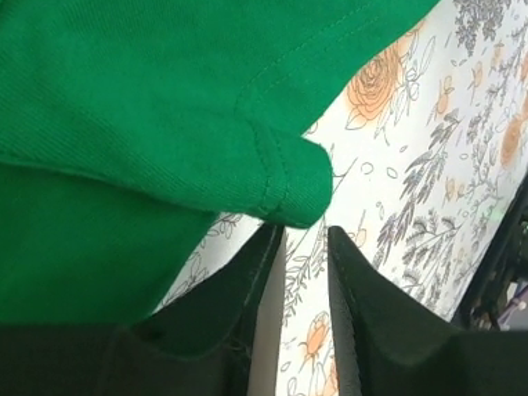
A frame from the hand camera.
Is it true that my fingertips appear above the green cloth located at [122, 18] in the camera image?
No.

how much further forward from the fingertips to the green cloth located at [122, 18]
0.3in.

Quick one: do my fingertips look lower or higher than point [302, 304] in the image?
Higher.

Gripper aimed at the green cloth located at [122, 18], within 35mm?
No.

